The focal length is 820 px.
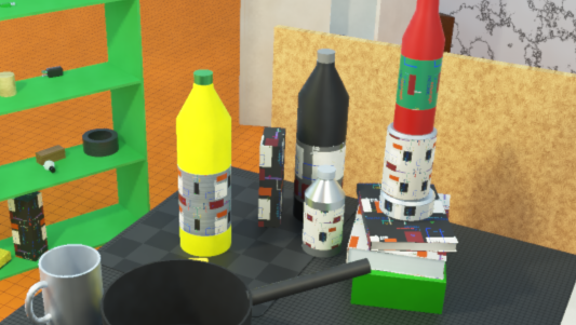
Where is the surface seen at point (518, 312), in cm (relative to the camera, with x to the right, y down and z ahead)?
(35.1, 23.0, 127.0)

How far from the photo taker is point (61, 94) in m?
2.266

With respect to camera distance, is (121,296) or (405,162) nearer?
(121,296)

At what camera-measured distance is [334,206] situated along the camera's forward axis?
53.00 inches

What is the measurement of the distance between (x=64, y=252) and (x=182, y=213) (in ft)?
0.746

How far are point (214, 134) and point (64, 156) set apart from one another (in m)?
1.316

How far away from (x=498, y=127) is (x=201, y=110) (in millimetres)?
706

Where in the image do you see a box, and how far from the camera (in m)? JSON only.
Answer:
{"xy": [271, 176], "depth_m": 1.423}

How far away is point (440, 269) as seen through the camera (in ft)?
4.043

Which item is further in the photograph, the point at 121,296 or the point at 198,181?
the point at 198,181

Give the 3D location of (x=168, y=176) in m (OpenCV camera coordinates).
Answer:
(-0.434, 0.050, 2.951)

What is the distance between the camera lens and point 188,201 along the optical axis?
1.334 metres

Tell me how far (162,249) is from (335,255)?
29.5cm

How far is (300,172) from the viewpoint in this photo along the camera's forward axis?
4.765 feet

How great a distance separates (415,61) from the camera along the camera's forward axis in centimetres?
118.2

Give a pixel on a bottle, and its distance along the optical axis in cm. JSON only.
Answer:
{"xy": [420, 61], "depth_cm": 118.0}

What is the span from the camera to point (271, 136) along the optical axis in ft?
4.703

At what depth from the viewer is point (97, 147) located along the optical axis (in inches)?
97.33
